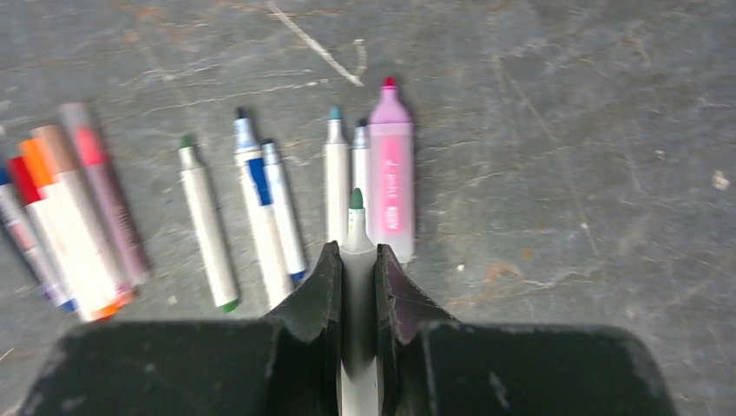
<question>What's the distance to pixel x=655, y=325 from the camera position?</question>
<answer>It's 8.5 inches away.</answer>
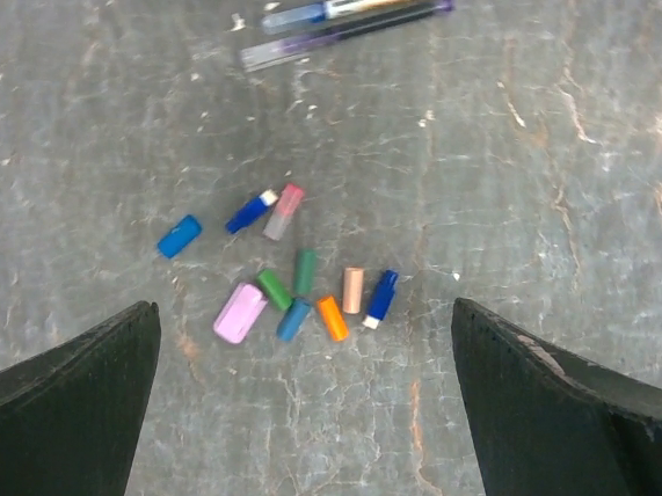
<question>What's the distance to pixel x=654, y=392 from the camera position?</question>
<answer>It's 3.5 inches away.</answer>
